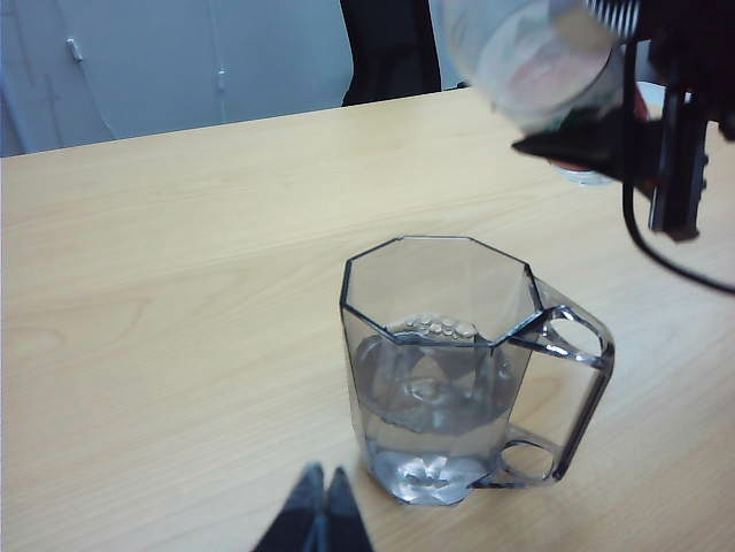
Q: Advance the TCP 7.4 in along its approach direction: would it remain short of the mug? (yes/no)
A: no
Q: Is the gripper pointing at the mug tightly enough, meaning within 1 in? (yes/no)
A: no
